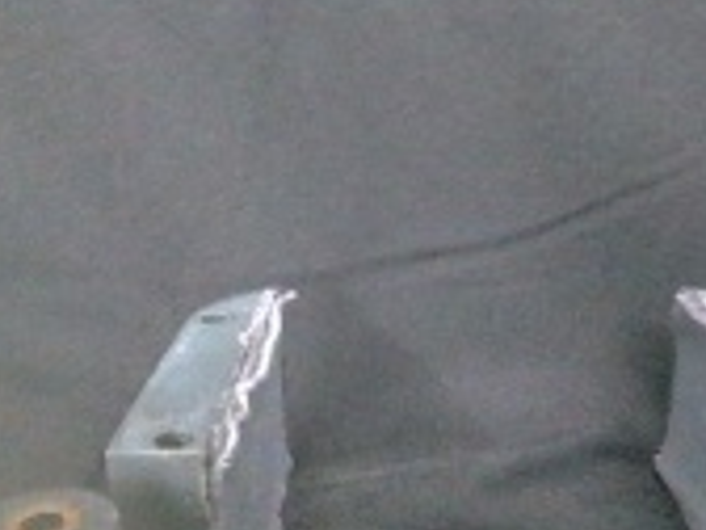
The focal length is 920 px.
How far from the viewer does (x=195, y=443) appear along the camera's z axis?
0.071 m

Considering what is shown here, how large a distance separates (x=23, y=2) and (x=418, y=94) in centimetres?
7.5

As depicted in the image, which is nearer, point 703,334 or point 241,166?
point 703,334

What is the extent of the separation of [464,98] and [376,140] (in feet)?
0.055

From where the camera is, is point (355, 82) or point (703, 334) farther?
point (355, 82)

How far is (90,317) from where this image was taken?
0.484ft

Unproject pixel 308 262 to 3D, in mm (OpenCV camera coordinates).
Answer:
(-7, 0, 149)

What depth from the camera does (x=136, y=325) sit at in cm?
14.8

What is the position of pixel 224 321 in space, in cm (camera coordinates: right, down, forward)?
(-1.3, 0.6, 9.5)

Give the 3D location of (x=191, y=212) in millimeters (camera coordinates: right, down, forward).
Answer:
(-27, -9, 156)

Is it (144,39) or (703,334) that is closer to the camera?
(703,334)

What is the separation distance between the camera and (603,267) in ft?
0.456

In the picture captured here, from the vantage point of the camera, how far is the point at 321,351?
136mm

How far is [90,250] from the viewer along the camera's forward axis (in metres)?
0.152

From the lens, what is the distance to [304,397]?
5.20 inches

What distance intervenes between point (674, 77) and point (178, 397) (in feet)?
0.358

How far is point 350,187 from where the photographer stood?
154 millimetres

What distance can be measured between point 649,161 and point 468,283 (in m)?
0.036

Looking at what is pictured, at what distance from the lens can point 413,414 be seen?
0.128 meters

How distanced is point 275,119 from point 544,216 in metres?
0.051
